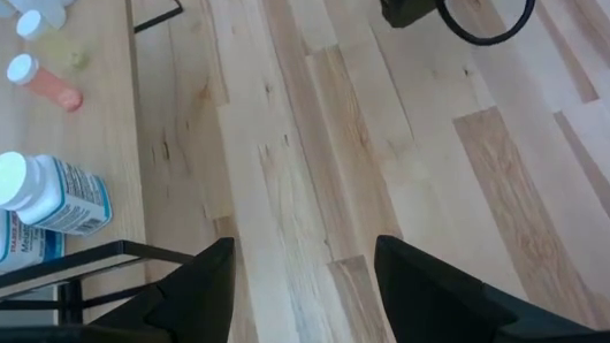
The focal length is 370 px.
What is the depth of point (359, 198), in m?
0.409
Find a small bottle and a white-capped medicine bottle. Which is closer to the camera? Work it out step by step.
Small bottle: pixel (28, 74), depth: about 31.6 cm
White-capped medicine bottle: pixel (38, 187), depth: about 25.8 cm
Comparison: 25.8 < 31.6
Closer to the camera: white-capped medicine bottle
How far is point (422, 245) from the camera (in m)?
0.377
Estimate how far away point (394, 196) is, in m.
0.399
